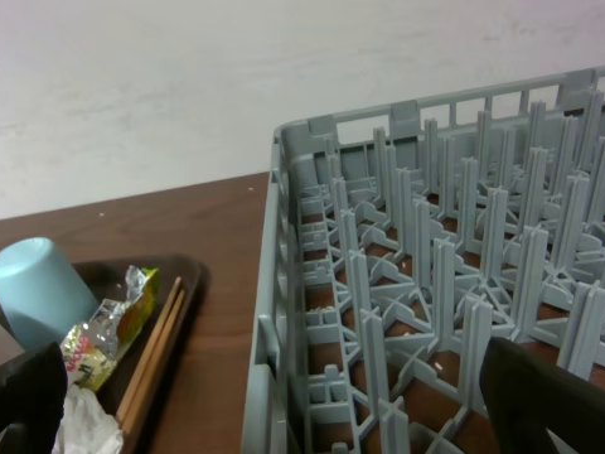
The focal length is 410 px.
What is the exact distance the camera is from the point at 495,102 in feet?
1.712

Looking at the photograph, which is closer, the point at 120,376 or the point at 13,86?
the point at 120,376

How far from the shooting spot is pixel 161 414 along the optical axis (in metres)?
0.278

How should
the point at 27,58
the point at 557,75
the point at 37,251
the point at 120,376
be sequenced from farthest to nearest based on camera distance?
the point at 27,58
the point at 557,75
the point at 37,251
the point at 120,376

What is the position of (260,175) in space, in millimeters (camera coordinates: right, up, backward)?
(-63, 75, -601)

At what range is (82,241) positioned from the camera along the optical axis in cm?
51.8

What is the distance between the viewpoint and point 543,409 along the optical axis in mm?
73

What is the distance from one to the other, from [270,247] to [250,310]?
0.126 meters

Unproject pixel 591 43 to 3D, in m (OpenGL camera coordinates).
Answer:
(0.368, 0.234, -0.543)

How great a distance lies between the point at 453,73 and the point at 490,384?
0.546 m

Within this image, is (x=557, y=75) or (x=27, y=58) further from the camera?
(x=27, y=58)

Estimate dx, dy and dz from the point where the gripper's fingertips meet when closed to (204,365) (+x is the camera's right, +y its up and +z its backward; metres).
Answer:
(-0.069, -0.072, -0.216)

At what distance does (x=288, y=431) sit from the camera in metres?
0.185

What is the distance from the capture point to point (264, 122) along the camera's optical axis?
575 millimetres

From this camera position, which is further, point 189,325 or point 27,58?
point 27,58

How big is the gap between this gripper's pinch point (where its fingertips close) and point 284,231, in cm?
20.5

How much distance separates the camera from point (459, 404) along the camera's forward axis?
9.74 inches

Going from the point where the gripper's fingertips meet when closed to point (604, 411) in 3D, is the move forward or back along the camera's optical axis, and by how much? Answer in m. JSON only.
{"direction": "back", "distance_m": 0.031}

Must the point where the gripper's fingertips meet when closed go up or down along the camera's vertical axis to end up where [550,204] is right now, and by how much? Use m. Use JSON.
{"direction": "up", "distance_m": 0.054}

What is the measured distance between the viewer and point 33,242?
34.3cm

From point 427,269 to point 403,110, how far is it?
0.720ft

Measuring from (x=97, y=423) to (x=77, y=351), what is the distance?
0.072m

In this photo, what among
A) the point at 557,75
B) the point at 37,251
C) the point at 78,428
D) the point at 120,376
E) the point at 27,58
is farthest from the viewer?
the point at 27,58

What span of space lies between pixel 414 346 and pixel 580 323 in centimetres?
9.9

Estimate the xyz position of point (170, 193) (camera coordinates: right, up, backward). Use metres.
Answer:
(-0.198, 0.050, -0.602)

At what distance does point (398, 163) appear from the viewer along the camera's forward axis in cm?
49.4
